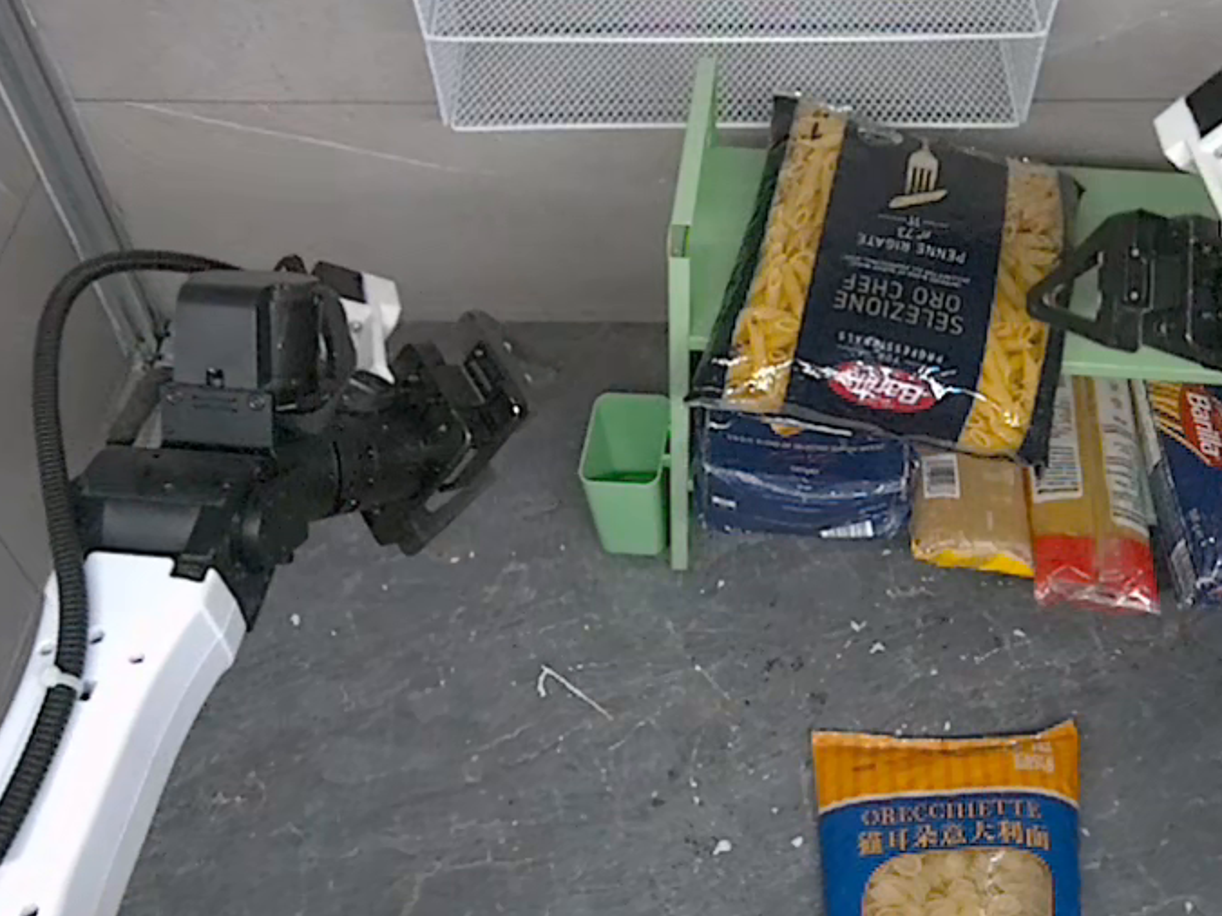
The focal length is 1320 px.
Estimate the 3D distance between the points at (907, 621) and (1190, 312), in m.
0.46
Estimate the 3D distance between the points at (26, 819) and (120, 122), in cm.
81.8
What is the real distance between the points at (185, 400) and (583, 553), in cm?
52.0
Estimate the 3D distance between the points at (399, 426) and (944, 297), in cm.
33.1
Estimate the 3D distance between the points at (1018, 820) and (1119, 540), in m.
0.20
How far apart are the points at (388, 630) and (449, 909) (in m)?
0.23
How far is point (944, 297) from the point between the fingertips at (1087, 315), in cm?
9.0
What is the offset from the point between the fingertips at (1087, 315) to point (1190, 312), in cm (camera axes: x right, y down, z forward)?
1.8, 0.8, -11.0
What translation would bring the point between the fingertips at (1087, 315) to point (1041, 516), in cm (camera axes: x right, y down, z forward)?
1.9, 12.3, 17.8
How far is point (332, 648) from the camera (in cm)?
101.4
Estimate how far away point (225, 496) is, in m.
0.53
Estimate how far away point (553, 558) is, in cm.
107.0
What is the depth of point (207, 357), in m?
0.57
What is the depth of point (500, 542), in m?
1.08
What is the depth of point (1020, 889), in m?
0.85
